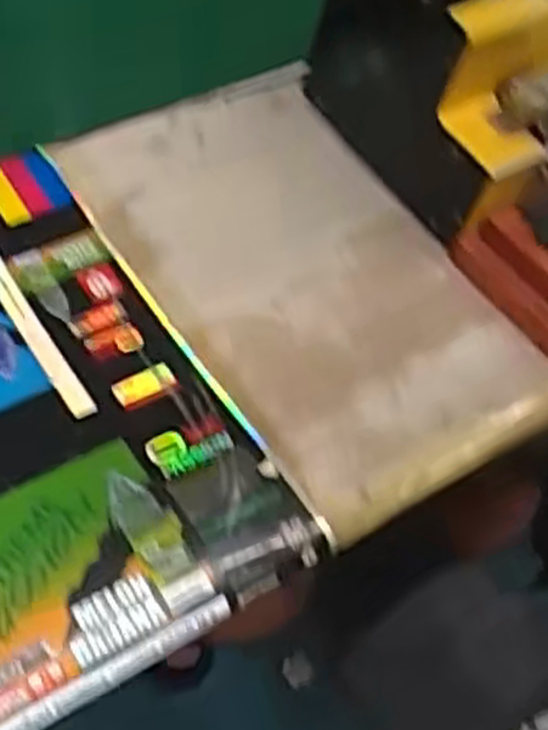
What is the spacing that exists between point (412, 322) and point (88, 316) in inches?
8.18

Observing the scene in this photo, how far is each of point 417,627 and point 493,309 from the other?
0.779 feet

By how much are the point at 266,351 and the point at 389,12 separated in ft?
0.819

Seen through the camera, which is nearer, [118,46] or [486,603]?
[486,603]

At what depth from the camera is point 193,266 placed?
2.003 ft

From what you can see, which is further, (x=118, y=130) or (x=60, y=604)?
(x=118, y=130)

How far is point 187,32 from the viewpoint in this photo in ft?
4.523

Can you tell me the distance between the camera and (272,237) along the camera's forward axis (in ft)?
2.003

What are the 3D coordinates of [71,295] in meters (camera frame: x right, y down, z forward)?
(-0.131, -0.045, 0.593)

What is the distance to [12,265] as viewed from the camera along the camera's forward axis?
597 millimetres

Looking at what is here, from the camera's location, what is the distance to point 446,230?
2.127 ft

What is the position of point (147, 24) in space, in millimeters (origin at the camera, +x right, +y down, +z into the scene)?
(-181, -490, 1323)

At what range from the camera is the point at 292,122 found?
695 millimetres

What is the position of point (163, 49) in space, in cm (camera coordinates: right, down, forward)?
(-16.7, -48.0, 140.0)

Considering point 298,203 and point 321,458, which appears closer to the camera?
point 321,458

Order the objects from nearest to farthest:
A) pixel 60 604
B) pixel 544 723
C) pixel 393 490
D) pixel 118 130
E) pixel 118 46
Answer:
pixel 60 604 → pixel 393 490 → pixel 544 723 → pixel 118 130 → pixel 118 46

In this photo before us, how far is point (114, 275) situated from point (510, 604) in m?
0.361

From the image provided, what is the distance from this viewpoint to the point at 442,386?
23.55 inches

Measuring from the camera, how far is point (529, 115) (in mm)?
617

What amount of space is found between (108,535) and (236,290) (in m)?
0.184

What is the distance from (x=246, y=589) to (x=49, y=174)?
0.330 m

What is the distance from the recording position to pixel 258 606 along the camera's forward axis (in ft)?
2.797

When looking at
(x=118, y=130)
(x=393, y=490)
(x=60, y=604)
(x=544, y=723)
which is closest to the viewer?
(x=60, y=604)
